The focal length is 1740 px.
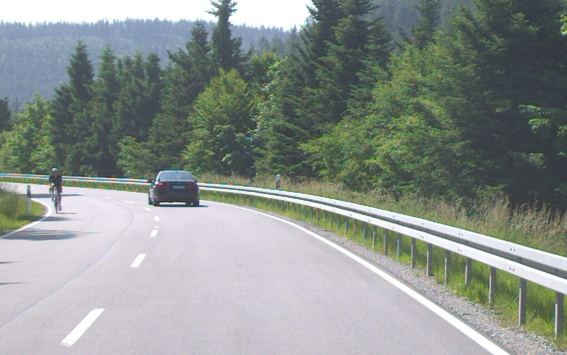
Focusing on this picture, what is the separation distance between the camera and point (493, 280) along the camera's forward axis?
69.8 ft

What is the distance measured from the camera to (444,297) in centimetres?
2067

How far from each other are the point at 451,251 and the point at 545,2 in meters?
26.5

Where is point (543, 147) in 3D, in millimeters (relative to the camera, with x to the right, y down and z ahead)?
(7611, -852, 50912)

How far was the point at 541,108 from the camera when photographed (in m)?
49.7

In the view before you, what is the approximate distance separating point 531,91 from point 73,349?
37.6m

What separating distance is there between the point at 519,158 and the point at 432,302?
3121 centimetres

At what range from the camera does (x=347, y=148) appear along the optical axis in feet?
248

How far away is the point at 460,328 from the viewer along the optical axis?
16.6 meters

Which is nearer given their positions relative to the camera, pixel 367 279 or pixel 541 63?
pixel 367 279

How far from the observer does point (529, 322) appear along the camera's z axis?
17.7 meters

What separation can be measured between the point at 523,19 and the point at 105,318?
35.1 m

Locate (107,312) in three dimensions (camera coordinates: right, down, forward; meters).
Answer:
(-1.87, 1.42, 18.47)

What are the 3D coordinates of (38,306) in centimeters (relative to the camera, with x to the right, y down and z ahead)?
(-273, 142, 1942)

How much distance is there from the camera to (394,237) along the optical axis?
3350 cm

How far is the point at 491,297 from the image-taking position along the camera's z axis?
20127 millimetres

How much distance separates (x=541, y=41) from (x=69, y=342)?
3705 centimetres

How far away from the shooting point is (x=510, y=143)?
51.5 m

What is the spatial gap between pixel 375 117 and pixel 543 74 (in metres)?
25.3
